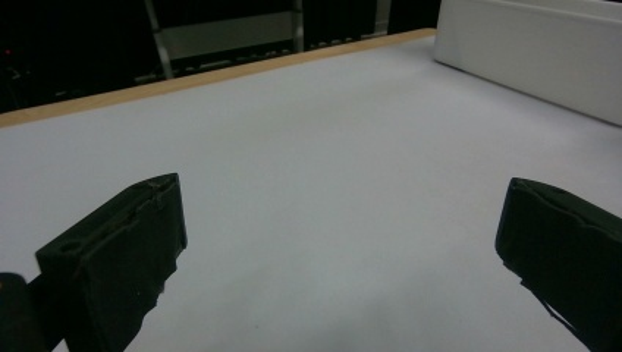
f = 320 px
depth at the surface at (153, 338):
16.4 cm
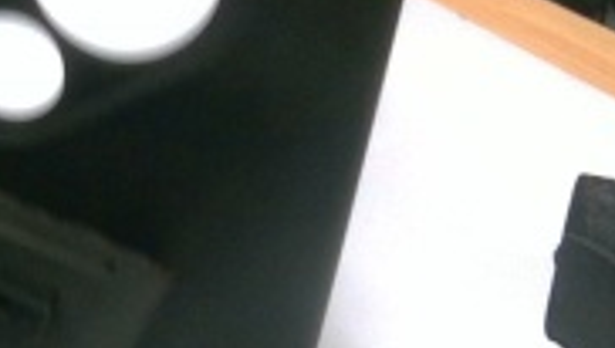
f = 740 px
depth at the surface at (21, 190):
12.5 cm
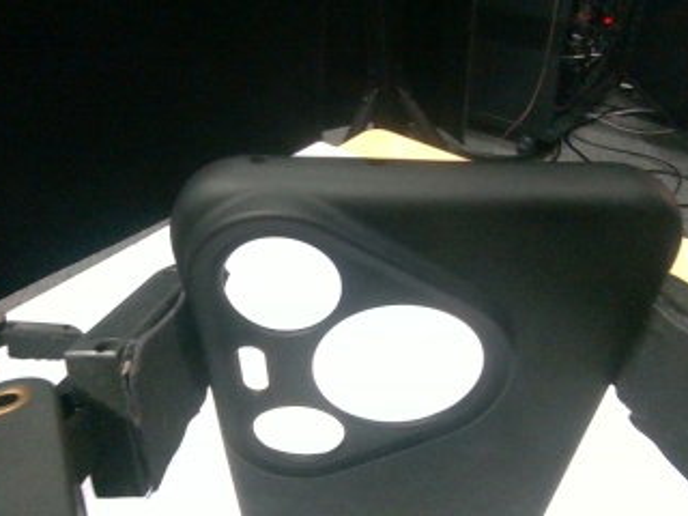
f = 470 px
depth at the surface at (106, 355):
6.5 cm
